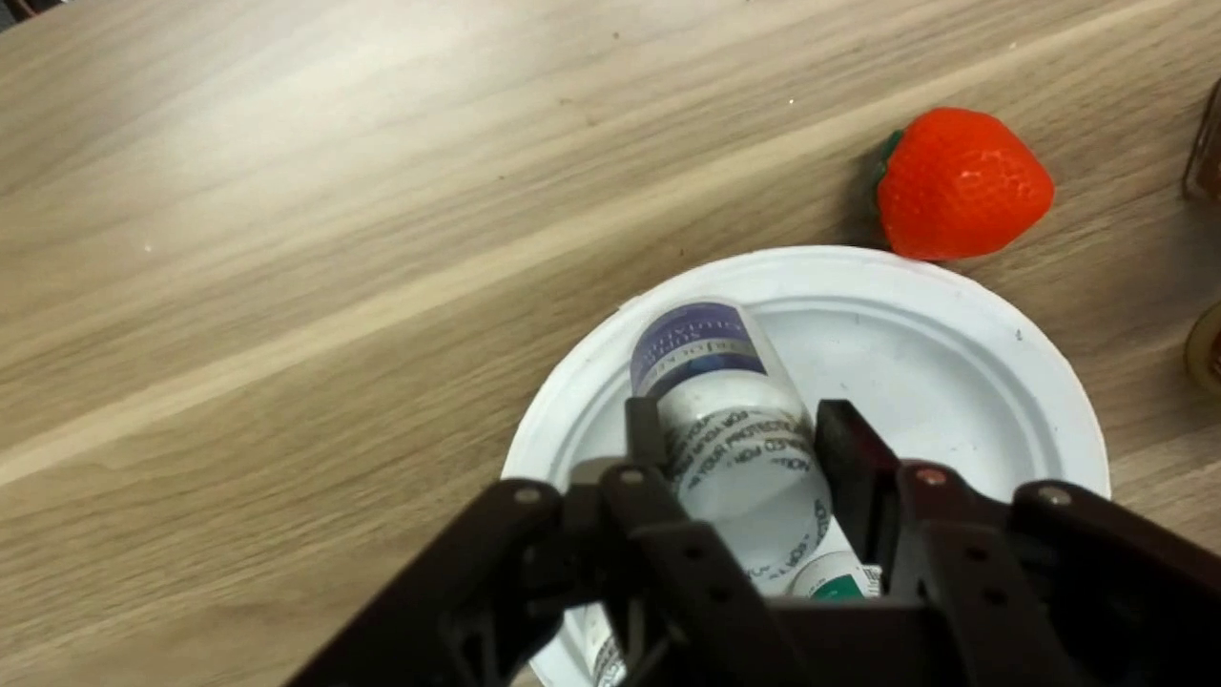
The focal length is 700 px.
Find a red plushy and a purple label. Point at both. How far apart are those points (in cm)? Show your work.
Red plushy: pixel (963, 186), depth ~ 19.5 cm
Purple label: pixel (701, 353), depth ~ 18.3 cm
Offset in the image plane ~ 8.8 cm
Depth offset = 19.5 - 18.3 = 1.2 cm
Straight-line distance = sqrt(offset in the image plane**2 + depth offset**2) = sqrt(8.8**2 + 1.2**2) = 8.9 cm
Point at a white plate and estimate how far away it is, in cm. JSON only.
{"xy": [917, 409], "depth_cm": 25.6}
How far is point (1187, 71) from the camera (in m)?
0.229
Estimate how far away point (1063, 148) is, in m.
0.234
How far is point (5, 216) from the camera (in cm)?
23.2
